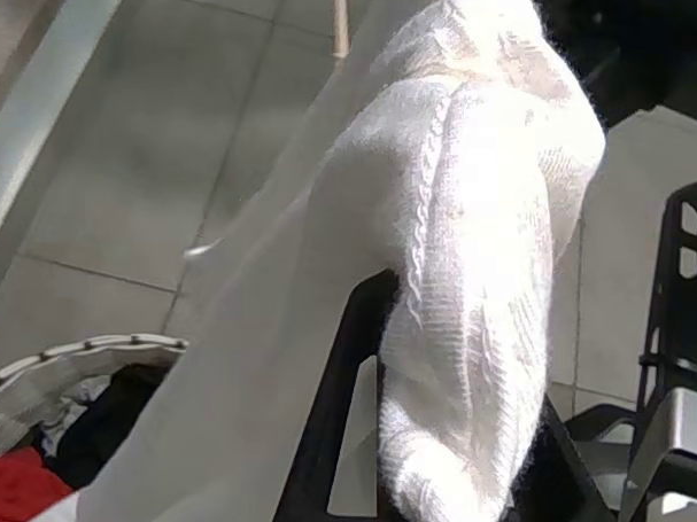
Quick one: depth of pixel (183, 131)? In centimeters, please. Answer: About 124.1 centimeters.
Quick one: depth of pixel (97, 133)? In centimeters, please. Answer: About 120.9 centimeters.
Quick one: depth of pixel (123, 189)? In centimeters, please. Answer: About 116.0 centimeters.
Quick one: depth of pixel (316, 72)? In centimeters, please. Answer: About 136.3 centimeters.
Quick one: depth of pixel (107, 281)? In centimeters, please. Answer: About 107.0 centimeters.
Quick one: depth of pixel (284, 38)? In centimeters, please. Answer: About 139.1 centimeters.
